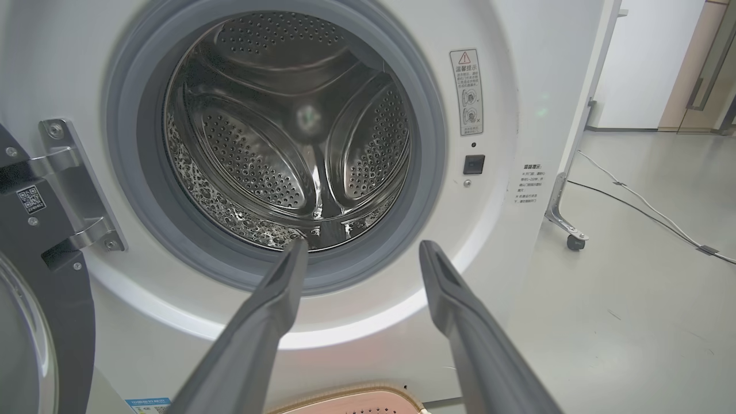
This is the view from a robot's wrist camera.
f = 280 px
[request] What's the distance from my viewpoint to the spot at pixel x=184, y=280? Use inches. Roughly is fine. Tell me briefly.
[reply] About 13 inches.
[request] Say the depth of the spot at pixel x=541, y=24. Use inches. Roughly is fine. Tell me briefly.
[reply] It's 9 inches away.
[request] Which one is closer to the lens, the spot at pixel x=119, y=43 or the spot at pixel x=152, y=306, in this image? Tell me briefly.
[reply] Pretty sure it's the spot at pixel x=119, y=43.
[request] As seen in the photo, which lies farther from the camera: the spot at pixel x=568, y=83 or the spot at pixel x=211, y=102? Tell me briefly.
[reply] That would be the spot at pixel x=211, y=102.
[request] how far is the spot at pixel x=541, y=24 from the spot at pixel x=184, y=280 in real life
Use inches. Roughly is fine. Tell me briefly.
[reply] Approximately 17 inches.
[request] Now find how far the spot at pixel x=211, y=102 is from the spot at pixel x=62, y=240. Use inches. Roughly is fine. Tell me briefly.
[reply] My estimate is 17 inches.
